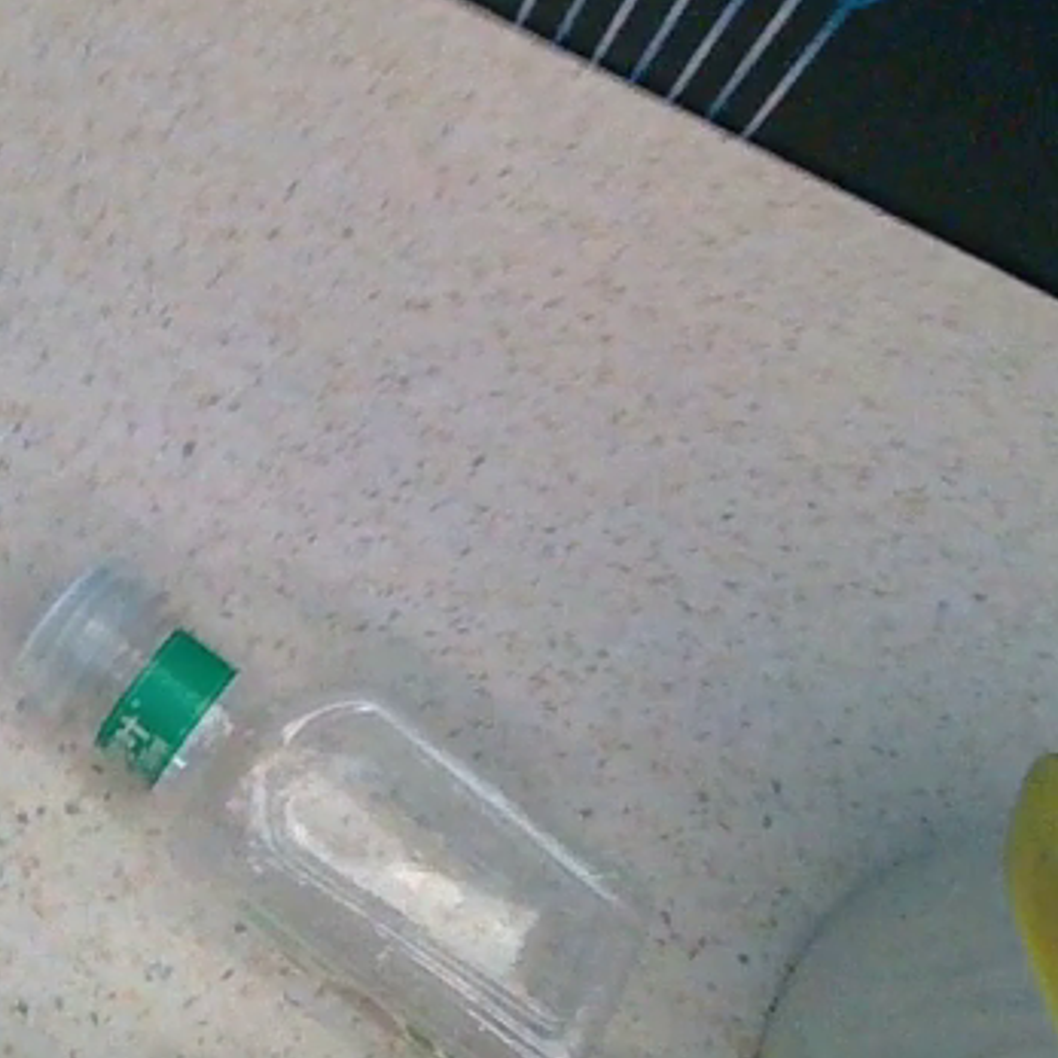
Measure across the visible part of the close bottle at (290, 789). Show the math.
Actual size ≈ 16.2 cm
Endpoints: (56, 605), (600, 1033)
Size in pixels = √((600 − 56)² + (1033 − 605)²) = 692 px
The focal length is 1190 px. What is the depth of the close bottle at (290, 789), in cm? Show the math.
Depth = focal length × actual size / size in pixels = 1190 × 16.2 / 692 = 27.9 cm
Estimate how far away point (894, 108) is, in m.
0.48
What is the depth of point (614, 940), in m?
0.29
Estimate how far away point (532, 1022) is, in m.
0.27
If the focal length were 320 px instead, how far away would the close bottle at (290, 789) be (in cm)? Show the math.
Depth = focal length × actual size / size in pixels = 320 × 16.2 / 692 = 7.5 cm
